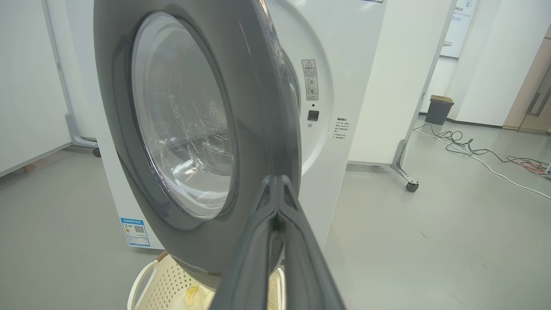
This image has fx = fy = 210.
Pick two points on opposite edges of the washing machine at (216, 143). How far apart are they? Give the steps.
Actual span ≈ 57.5 cm
Edge pixels: (98, 143), (351, 143)
Span in the image = 351 − 98 = 253 px
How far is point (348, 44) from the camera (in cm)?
39.4
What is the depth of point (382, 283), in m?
0.617
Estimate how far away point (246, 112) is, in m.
0.150
